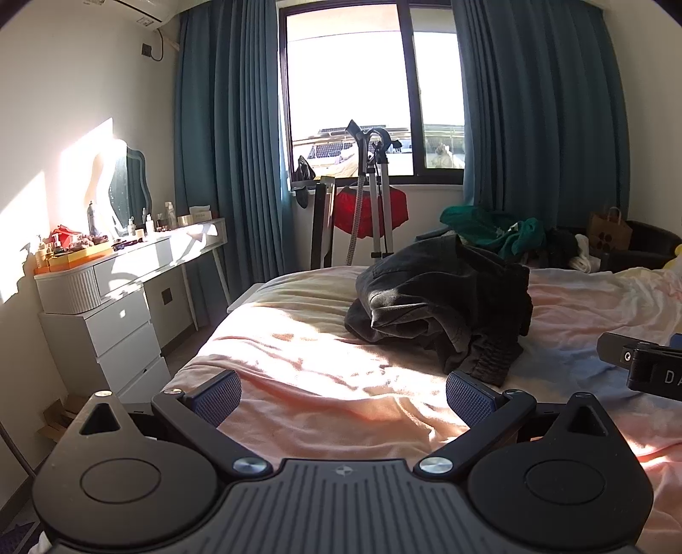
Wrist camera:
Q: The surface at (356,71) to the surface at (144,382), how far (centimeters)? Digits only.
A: 218.5
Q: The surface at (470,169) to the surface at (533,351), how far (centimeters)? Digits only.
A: 149.8
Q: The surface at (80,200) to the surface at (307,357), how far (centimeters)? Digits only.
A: 144.3
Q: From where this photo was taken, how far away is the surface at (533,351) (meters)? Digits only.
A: 0.469
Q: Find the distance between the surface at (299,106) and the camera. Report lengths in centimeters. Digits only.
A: 191.1
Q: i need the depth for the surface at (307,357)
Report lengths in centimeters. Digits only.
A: 49.4
